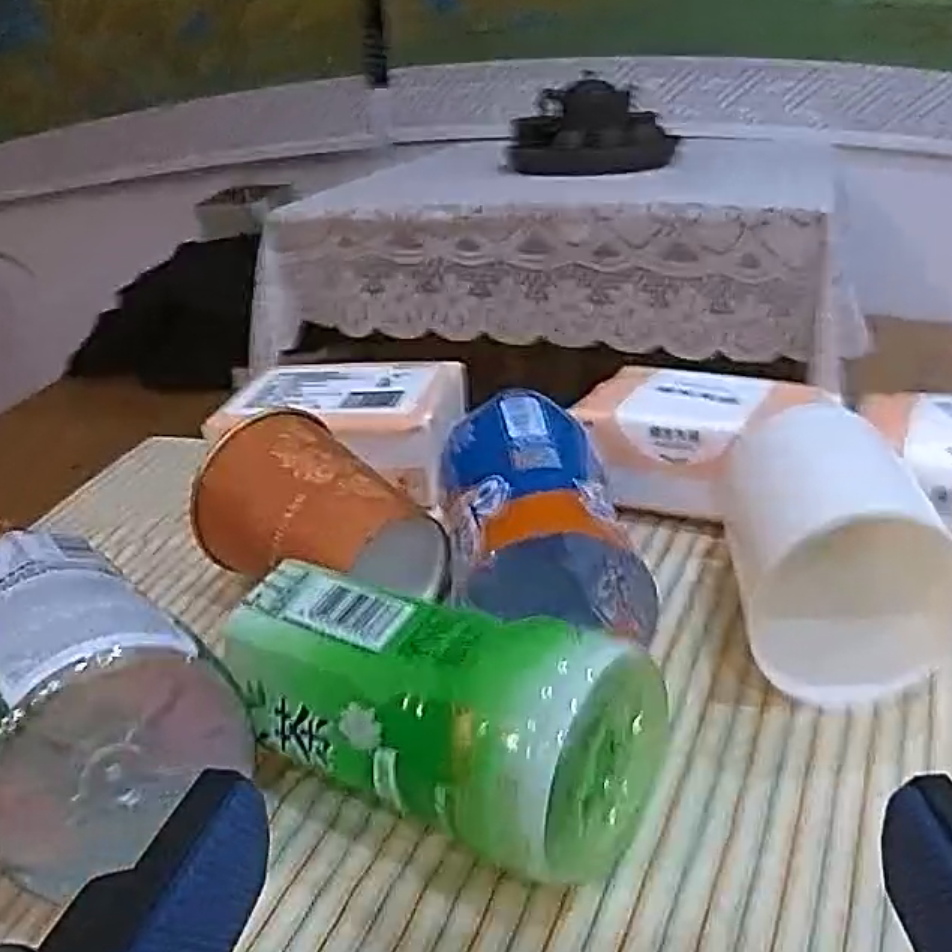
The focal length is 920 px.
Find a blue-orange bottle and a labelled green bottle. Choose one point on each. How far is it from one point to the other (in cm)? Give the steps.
Blue-orange bottle: at (543, 514), depth ≈ 28.5 cm
Labelled green bottle: at (443, 714), depth ≈ 21.8 cm
Offset across the image ≈ 5.4 cm
Depth offset = 28.5 − 21.8 = 6.7 cm
Straight-line distance = √(offset across the image² + depth offset²) = √(5.4² + 6.7²) = 8.6 cm
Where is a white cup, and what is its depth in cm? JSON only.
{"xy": [843, 565], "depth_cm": 27.3}
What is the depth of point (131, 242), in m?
2.004
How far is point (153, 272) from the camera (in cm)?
147.1
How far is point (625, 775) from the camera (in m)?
0.231
